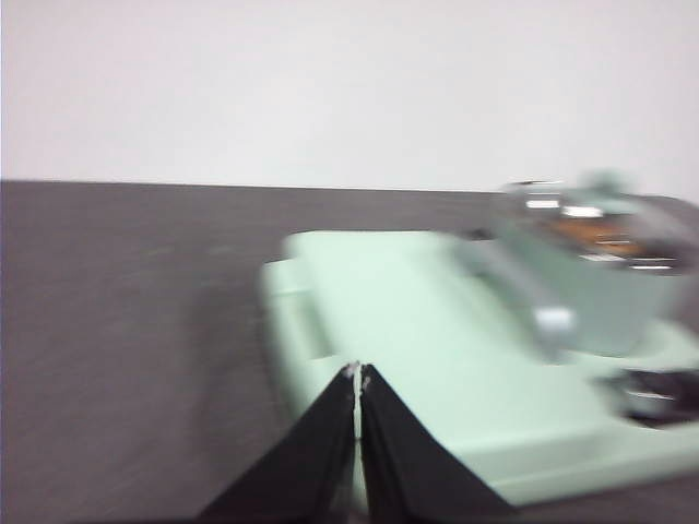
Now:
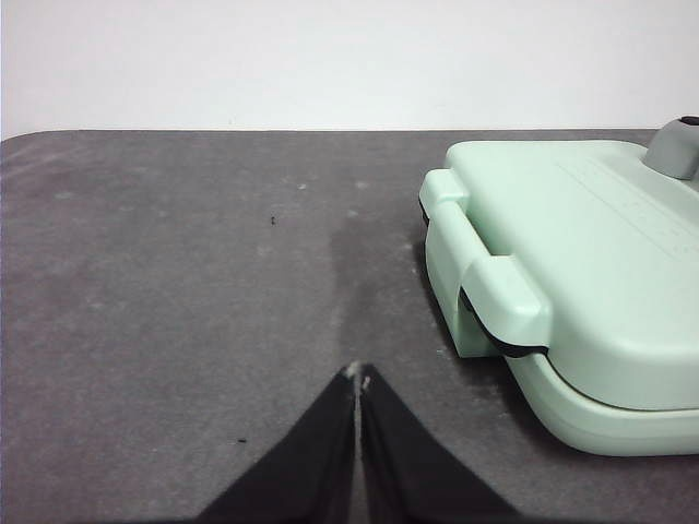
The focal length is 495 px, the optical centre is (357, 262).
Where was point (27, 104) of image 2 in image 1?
out of view
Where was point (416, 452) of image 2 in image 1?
on the gripper
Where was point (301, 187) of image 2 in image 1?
[157, 252]
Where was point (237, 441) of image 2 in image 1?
out of view
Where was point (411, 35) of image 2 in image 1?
[265, 103]
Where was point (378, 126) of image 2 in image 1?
[235, 181]
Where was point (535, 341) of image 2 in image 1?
hidden
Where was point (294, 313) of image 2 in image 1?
[148, 397]
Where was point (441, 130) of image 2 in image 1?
[296, 187]
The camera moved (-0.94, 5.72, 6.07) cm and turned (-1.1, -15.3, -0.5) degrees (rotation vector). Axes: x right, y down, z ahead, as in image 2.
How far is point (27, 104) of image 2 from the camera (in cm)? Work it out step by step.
Same point in image 1: out of view, so can't triangulate
Depth by eye ≈ 64.6 cm
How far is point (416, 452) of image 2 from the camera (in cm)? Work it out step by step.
Same point in image 1: it moves with the camera, so can't triangulate
Depth by eye ≈ 8.0 cm
